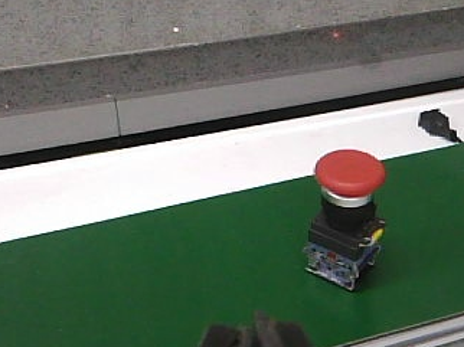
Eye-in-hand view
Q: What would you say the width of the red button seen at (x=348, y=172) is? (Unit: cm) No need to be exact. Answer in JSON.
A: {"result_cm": 4}
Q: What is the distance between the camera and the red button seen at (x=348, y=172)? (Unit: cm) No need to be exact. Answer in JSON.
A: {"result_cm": 37}
